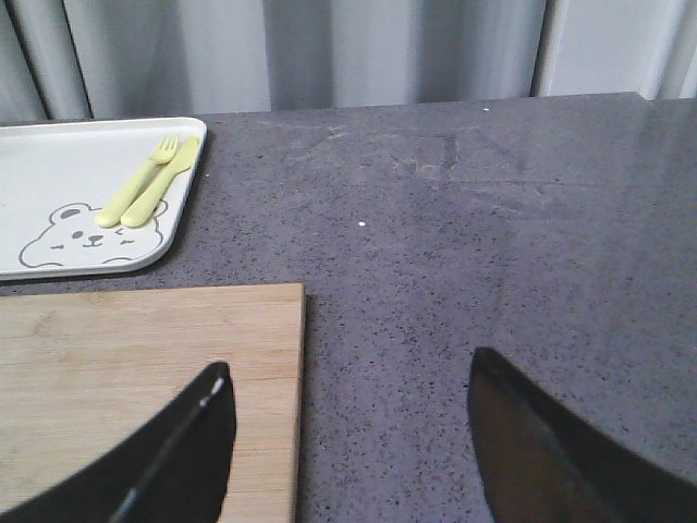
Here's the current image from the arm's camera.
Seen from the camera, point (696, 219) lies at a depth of 0.458 m.
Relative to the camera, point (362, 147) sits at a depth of 0.585 m.
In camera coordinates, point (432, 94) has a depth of 0.683 m.
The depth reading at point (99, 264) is 0.420 m.
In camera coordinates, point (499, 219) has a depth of 0.469 m.
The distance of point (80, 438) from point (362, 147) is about 0.396 m.
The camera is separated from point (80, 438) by 0.295 m.
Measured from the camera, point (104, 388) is 0.320 m away.
